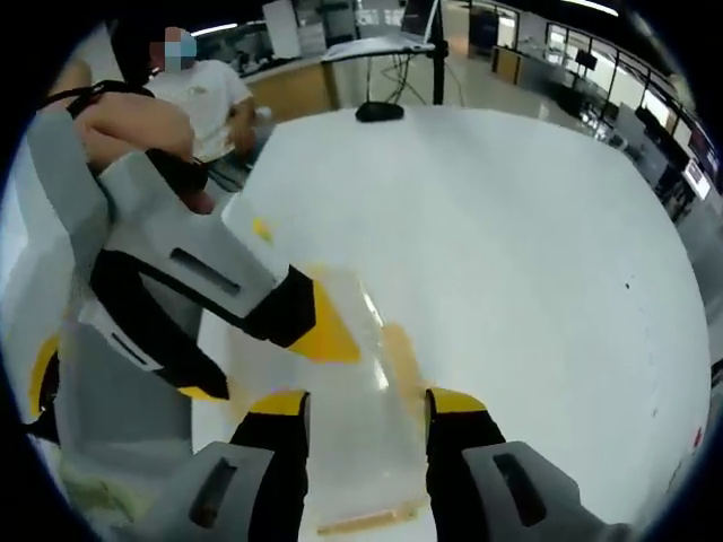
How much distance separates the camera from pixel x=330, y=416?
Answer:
Approximately 18 centimeters
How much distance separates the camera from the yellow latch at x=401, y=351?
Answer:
Approximately 20 centimeters
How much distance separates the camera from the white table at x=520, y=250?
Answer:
Approximately 24 centimeters
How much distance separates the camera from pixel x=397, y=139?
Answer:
Approximately 36 centimeters
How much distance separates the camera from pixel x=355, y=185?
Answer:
Approximately 31 centimeters
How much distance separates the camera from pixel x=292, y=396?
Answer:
Approximately 9 centimeters
